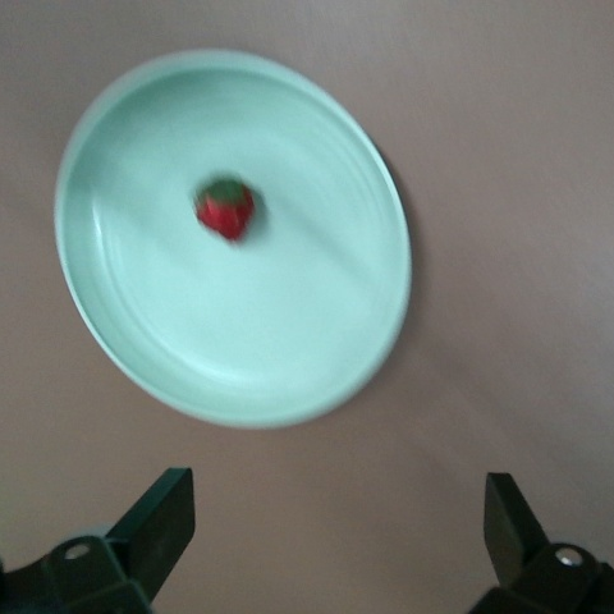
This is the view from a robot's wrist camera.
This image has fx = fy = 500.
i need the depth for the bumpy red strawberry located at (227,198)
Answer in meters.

Approximately 0.259m.

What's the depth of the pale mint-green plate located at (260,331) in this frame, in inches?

About 11.7in from the camera.

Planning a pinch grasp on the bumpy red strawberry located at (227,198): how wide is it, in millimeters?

29mm or so.

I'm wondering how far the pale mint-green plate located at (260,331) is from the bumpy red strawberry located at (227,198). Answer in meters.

Close to 0.081m.

